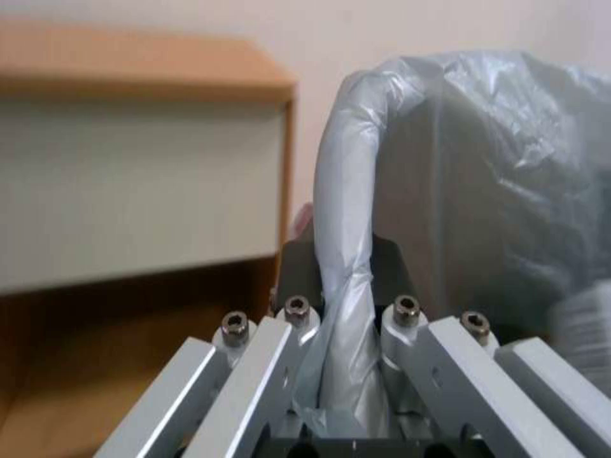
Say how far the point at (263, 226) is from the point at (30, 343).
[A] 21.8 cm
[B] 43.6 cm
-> [B]
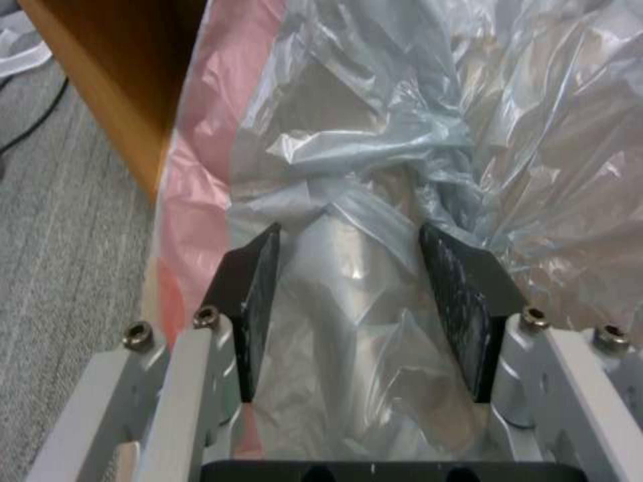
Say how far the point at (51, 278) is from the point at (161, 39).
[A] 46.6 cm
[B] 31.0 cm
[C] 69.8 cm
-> [B]
